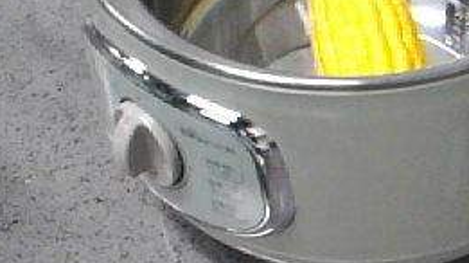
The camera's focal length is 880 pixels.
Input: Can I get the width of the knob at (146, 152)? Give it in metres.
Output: 0.038 metres.
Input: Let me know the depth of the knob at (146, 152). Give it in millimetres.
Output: 363 millimetres.
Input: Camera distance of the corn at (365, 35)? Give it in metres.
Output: 0.394 metres.
